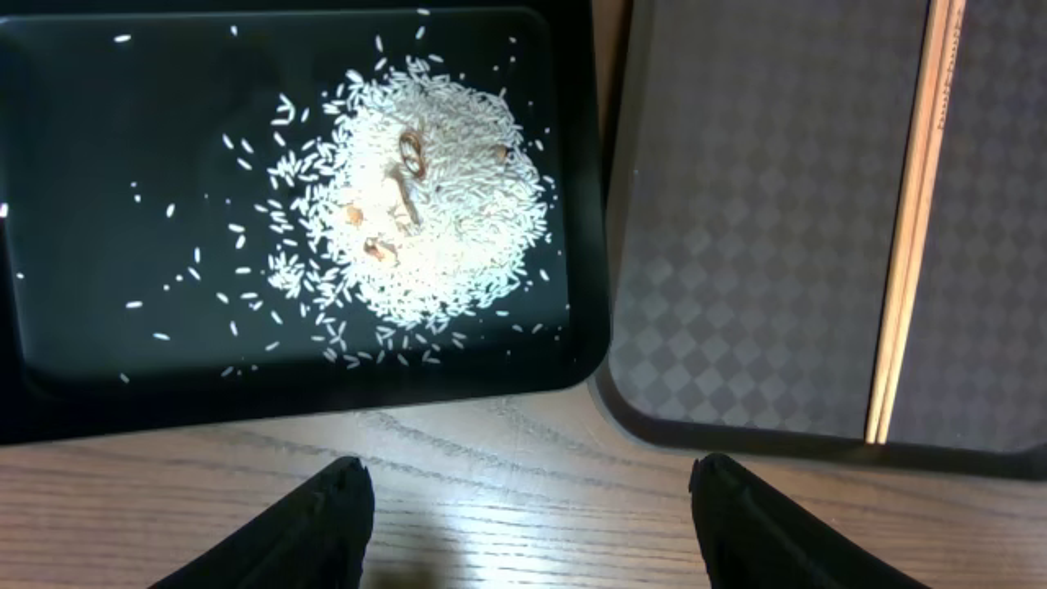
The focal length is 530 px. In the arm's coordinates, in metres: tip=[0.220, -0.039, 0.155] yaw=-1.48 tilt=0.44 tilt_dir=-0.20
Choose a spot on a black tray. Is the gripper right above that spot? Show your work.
Black tray: at (118, 112)
Going straight down, the gripper lands at: (479, 352)
Offset right in the image ≈ -0.165 m
Offset up in the image ≈ 0.109 m
Image right, in the arm's axes = (cos(yaw), sin(yaw)) = (cos(-1.48), sin(-1.48)) = (0.091, -0.996)
Image up, in the arm's axes = (-sin(yaw), cos(yaw)) = (0.996, 0.091)
Move = offset right × image right + offset up × image up = -0.165 × (0.091, -0.996) + 0.109 × (0.996, 0.091) = (0.094, 0.174) m
Target = tip + move = (0.220, -0.039) + (0.094, 0.174) = (0.314, 0.135) m
Length of the move = √(0.094² + 0.174²) = 0.198 m
Lined up (within 0.02 m)? 0.198 ≥ 0.02, so no
